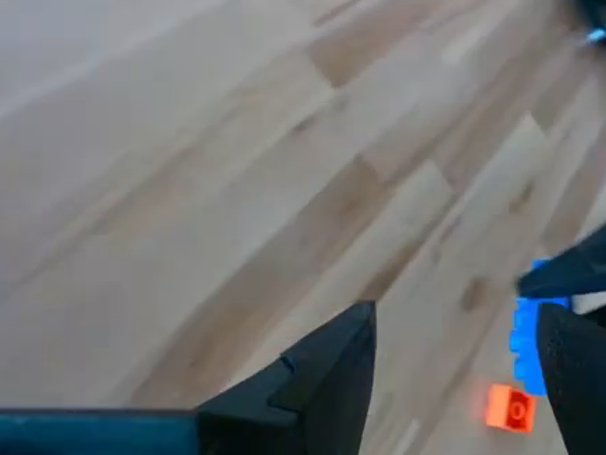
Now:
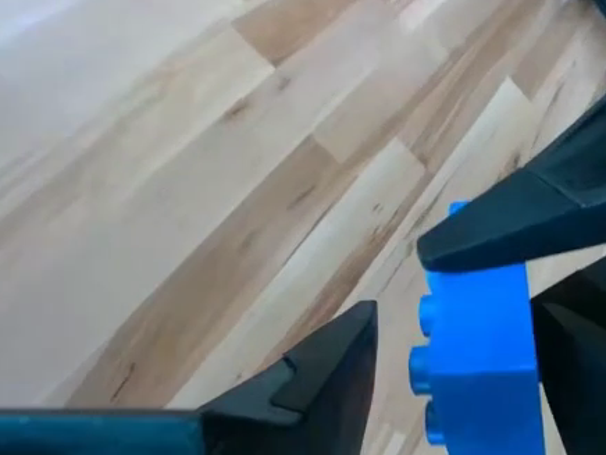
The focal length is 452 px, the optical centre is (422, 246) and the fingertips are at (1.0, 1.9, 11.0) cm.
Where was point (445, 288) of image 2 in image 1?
[527, 307]
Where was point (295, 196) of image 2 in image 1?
[343, 207]
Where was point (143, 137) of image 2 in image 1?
[225, 144]
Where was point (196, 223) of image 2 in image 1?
[262, 224]
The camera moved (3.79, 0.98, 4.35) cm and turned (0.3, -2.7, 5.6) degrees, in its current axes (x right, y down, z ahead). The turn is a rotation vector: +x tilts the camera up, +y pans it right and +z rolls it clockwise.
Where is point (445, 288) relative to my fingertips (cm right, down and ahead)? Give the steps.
In image 1: (527, 307)
Lens distortion: small
Without the rotation = (527, 307) rotated by (-0.3, 2.7, -5.6) degrees = (555, 298)
Parallax in x = 555 − 445 = 110 px
Pixels from centre = 555 − 422 = 133 px
Depth = (focal length × move right − pixels from centre × move ahead) ÷ parallax = (452 × 3.79 − 133 × 4.35) ÷ 110 = (1713.08 − 578.55) ÷ 110 = 1134.53 ÷ 110 = 10.3 cm
Right of the camera = (x − centre x) × depth ÷ focal length = (445 − 422) × 10.3 ÷ 452 = 0.5 cm
Down from the camera = (y − centre y) × depth ÷ focal length = (288 − 246) × 10.3 ÷ 452 = 1.0 cm
Offset = (right, down, depth) − fingertips = (0.5, 1.0, 10.3) − (1.0, 1.9, 11.0) = (-0.5, -0.9, -0.7) cm
Between the fingers? maybe
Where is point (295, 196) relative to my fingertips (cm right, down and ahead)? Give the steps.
In image 1: (343, 207)
Lens distortion: small
Without the rotation = (343, 207) rotated by (-0.3, 2.7, -5.6) degrees = (362, 216)
Parallax in x = 362 − 295 = 67 px
Pixels from centre = 362 − 422 = -60 px
Depth = (focal length × move right − pixels from centre × move ahead) ÷ parallax = (452 × 3.79 − (-60) × 4.35) ÷ 67 = (1713.08 − (-261)) ÷ 67 = 1974.08 ÷ 67 = 29.5 cm
Right of the camera = (x − centre x) × depth ÷ focal length = (295 − 422) × 29.5 ÷ 452 = -8.3 cm
Down from the camera = (y − centre y) × depth ÷ focal length = (196 − 246) × 29.5 ÷ 452 = -3.3 cm
Offset = (right, down, depth) − fingertips = (-8.3, -3.3, 29.5) − (1.0, 1.9, 11.0) = (-9.3, -5.2, 18.5) cm
Between the fingers? no
